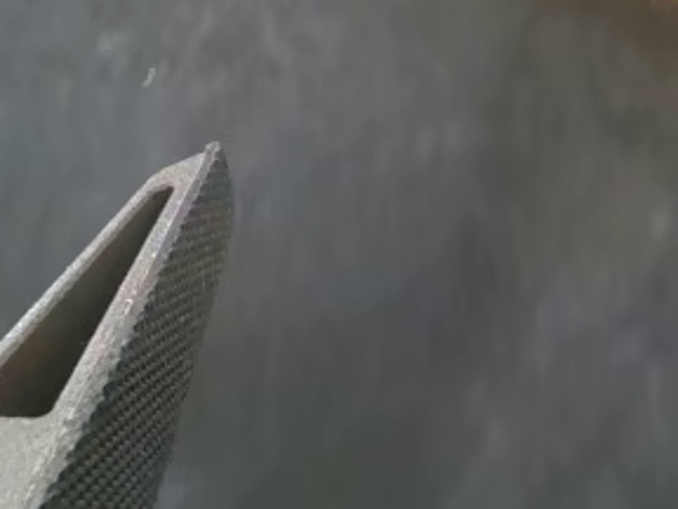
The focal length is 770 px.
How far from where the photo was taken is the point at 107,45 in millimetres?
369

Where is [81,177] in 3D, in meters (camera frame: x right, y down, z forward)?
(-0.110, -0.034, 0.351)

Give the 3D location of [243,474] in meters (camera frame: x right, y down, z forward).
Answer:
(-0.034, 0.082, 0.298)

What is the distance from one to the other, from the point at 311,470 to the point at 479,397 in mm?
68

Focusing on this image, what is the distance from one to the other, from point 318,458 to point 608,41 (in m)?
0.20

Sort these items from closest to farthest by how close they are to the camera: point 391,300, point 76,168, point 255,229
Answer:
point 391,300 → point 255,229 → point 76,168

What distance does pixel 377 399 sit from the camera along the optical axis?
29.2 cm

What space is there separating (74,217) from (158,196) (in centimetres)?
24.7

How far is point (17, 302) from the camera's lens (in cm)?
34.2

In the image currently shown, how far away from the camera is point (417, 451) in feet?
0.93

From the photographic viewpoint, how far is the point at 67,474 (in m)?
0.08

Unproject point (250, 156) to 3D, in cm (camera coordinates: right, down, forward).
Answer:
(-3.6, -4.2, 33.3)

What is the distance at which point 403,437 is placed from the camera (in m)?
0.29

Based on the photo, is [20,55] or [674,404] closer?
[674,404]

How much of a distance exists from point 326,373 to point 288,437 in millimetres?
27

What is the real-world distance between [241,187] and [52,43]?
4.97 inches

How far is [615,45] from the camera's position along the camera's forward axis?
0.998 feet

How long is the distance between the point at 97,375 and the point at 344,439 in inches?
8.31

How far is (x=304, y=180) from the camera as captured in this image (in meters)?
0.32

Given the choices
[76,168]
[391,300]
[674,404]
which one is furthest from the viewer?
[76,168]

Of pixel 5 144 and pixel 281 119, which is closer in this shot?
pixel 281 119

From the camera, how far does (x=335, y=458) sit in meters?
0.29

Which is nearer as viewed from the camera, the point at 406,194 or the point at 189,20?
the point at 406,194
